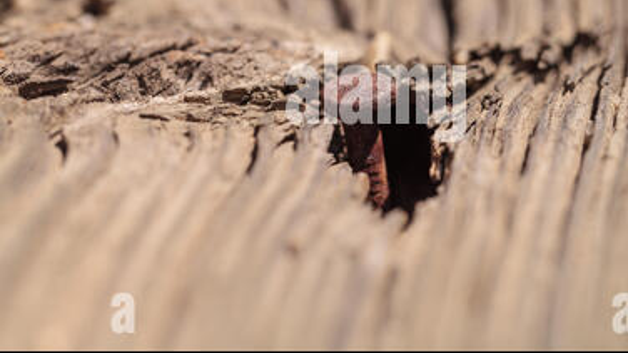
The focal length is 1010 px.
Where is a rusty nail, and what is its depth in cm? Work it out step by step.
Pixel: (366, 133)
Opposite edges: (354, 74), (379, 208)
Apparent span = sqrt((379 - 354)**2 + (208 - 74)**2) = 136 px
Physical span ~ 1.6 cm
Distance = focal length * physical span / apparent span = 1010 * 1.6 / 136 = 11.9 cm
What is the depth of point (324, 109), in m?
0.121
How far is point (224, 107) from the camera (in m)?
0.122
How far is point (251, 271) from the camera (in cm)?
10.4
